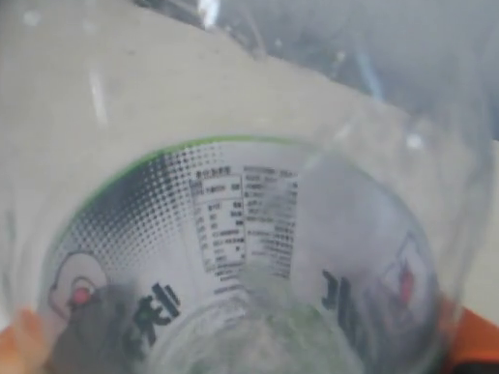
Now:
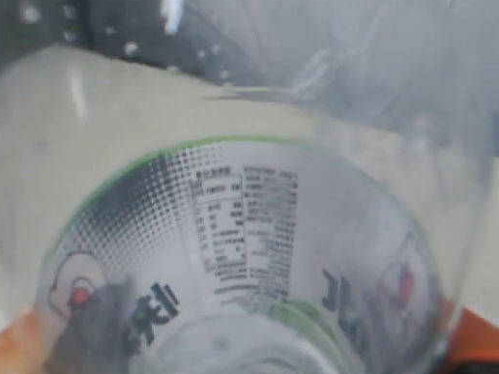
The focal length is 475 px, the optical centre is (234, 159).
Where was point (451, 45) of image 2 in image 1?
[369, 8]
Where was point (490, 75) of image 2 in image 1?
[394, 37]
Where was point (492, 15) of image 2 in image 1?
out of view
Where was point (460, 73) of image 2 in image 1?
[373, 32]
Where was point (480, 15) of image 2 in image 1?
out of view
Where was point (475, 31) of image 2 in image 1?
[388, 0]
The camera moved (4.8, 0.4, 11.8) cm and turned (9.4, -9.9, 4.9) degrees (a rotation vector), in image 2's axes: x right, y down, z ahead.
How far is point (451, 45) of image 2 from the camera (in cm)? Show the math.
In image 1: (369, 8)
Lens distortion: small
Corrected for the turn = (369, 8) rotated by (-9.4, 9.9, -4.9) degrees = (445, 69)
Parallax in y = 69 - 45 = 24 px
Pixels from centre = 69 - 159 = -90 px
Depth = (focal length · move down - pixels from centre · move ahead) / parallax = (475 · 0.4 - (-90) · 11.8) / 24 = (190 - (-1062)) / 24 = 1252 / 24 = 52.2 cm
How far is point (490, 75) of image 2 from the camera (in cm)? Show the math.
In image 1: (394, 37)
Lens distortion: small
Corrected for the turn = (394, 37) rotated by (-9.4, 9.9, -4.9) degrees = (477, 94)
Parallax in y = 94 - 75 = 19 px
Pixels from centre = 94 - 159 = -65 px
Depth = (focal length · move down - pixels from centre · move ahead) / parallax = (475 · 0.4 - (-65) · 11.8) / 19 = (190 - (-767)) / 19 = 957 / 19 = 50.4 cm
